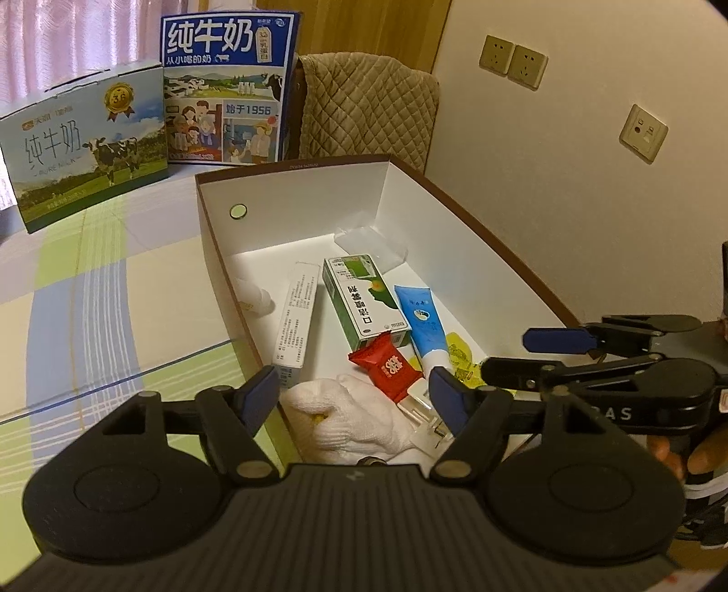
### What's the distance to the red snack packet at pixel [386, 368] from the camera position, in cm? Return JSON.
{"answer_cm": 29.7}

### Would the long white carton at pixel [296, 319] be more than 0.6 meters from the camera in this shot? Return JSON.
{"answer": false}

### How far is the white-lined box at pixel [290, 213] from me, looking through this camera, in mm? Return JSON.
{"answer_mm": 398}

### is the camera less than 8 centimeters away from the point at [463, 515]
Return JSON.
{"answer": true}

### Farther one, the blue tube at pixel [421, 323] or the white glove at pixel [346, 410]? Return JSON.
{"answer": "blue tube"}

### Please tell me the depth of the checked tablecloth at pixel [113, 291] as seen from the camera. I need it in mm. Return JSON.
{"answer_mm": 325}

